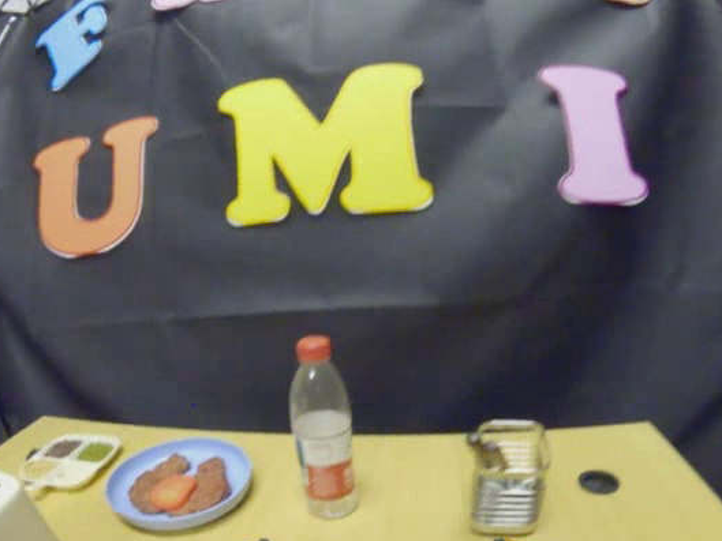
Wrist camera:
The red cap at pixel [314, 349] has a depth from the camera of 421 mm.
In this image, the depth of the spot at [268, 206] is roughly 764 mm.
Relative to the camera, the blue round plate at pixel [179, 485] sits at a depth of 459 mm.
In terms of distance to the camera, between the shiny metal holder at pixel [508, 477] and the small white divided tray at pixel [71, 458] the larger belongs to the small white divided tray.
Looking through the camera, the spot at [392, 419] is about 756 mm away.
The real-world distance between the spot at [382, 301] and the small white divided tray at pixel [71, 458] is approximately 612 mm.
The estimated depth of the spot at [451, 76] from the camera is 703 mm.
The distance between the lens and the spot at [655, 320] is 680 mm.
